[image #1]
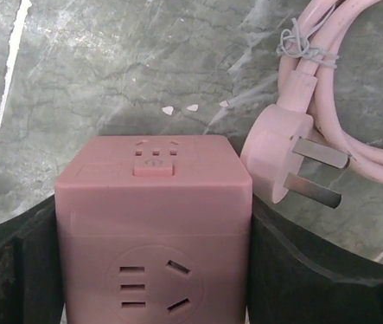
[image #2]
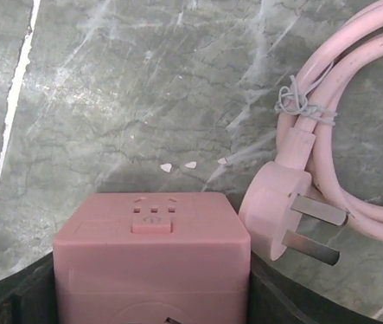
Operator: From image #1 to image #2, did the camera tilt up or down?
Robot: up
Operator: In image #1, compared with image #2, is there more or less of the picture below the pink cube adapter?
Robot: more
